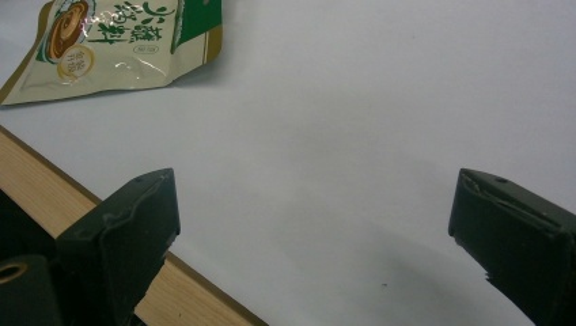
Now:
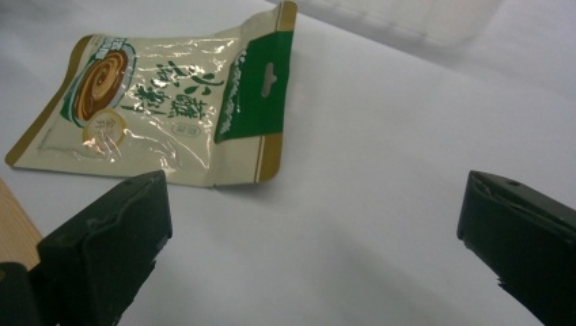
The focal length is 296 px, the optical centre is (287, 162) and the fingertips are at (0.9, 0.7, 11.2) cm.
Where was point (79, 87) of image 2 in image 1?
[49, 36]
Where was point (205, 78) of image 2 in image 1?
[159, 11]
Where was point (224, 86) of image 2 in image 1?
[174, 13]
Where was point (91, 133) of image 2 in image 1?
[65, 66]
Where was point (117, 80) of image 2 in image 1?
[80, 21]
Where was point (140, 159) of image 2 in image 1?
[109, 77]
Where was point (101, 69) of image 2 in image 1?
[65, 17]
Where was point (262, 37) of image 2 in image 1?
out of view
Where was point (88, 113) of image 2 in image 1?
[60, 52]
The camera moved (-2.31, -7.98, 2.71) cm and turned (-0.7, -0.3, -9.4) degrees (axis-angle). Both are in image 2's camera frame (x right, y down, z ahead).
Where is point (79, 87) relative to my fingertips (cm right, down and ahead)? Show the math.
Same point in image 1: (49, 36)
Lens distortion: small
Corrected for the turn = (49, 36) rotated by (0.7, 0.3, 9.4) degrees = (74, -5)
Parallax in y = -5 − 87 = -92 px
Pixels from centre = -5 − 162 = -167 px
Depth = (focal length × move down − pixels from centre × move ahead) ÷ parallax = (296 × (-7.98) − (-167) × 2.71) ÷ (-92) = (-2362.08 − (-452.57)) ÷ (-92) = -1909.51 ÷ (-92) = 20.8 cm
Right of the camera ≈ -14.8 cm
Down from the camera ≈ -5.3 cm
From the fingertips = (right, down, depth) − fingertips = (-14.8, -5.3, 20.8) − (0.9, 0.7, 11.2) = (-15.7, -6.0, 9.6) cm
Would closing now pinch that exact spot? no
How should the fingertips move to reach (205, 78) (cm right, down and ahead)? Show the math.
Same point in image 1: (159, 11)
Lens distortion: small
Corrected for the turn = (159, 11) rotated by (0.7, 0.3, 9.4) degrees = (187, -12)
Parallax in y = -12 − 78 = -90 px
Pixels from centre = -12 − 162 = -174 px
Depth = (focal length × move down − pixels from centre × move ahead) ÷ parallax = (296 × (-7.98) − (-174) × 2.71) ÷ (-90) = (-2362.08 − (-471.54)) ÷ (-90) = -1890.54 ÷ (-90) = 21.0 cm
Right of the camera = (x − centre x) × depth ÷ focal length = (205 − 287) × 21.0 ÷ 296 = -5.8 cm
Down from the camera = (y − centre y) × depth ÷ focal length = (78 − 162) × 21.0 ÷ 296 = -6.0 cm
From the fingertips = (right, down, depth) − fingertips = (-5.8, -6.0, 21.0) − (0.9, 0.7, 11.2) = (-6.7, -6.7, 9.8) cm
Would closing now pinch that exact spot? no
